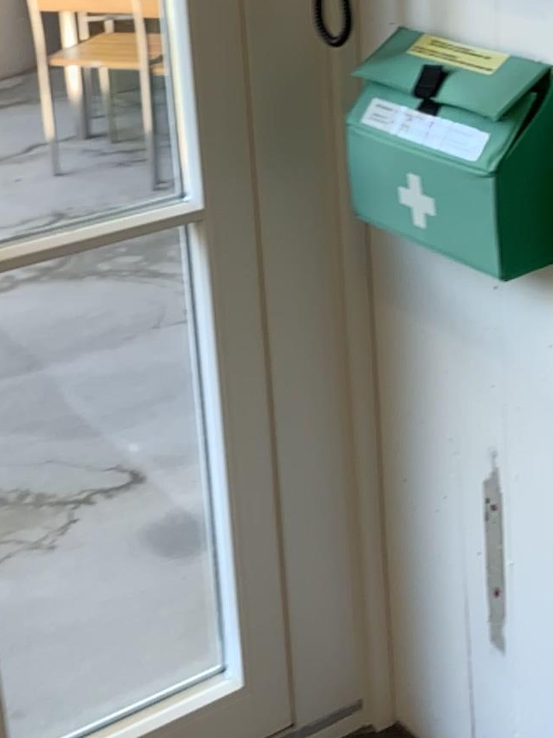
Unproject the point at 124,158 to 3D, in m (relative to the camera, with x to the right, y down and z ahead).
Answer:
(-0.31, -0.42, 2.76)

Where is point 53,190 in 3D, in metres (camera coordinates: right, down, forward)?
(-0.51, -0.41, 3.14)

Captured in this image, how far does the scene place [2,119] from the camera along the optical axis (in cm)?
331

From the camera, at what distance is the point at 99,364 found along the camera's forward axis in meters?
3.06

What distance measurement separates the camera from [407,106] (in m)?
1.69

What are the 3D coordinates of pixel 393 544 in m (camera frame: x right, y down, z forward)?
(0.19, 0.27, 2.22)

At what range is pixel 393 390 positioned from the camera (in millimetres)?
2087

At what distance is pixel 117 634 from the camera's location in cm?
257

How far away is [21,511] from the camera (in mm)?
2955

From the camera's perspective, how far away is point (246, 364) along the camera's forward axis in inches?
78.9

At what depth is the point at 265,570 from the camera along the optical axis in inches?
84.8

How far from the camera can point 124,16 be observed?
2143 mm
